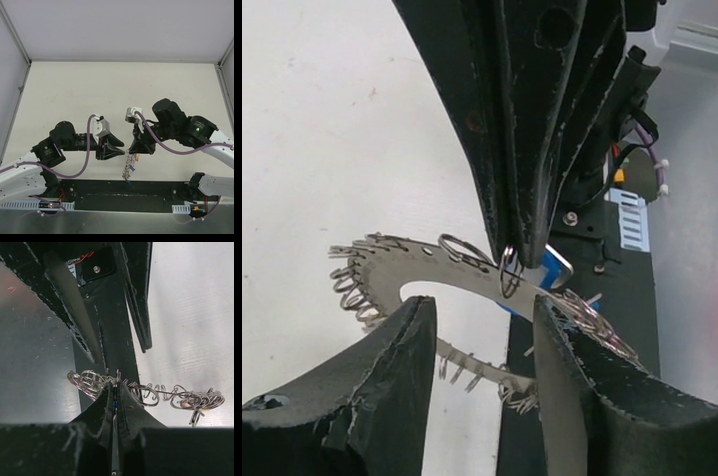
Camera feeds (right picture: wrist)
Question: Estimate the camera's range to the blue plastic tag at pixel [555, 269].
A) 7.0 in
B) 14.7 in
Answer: A)

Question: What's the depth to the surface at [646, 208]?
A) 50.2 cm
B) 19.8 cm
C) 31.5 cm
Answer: A)

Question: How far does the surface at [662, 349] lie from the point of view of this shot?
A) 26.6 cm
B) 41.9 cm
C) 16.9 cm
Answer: B)

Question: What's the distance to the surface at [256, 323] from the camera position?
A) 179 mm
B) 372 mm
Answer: B)

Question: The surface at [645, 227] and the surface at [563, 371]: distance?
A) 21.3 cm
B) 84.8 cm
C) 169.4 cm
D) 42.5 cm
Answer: D)

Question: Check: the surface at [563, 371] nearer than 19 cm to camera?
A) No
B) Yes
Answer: B)

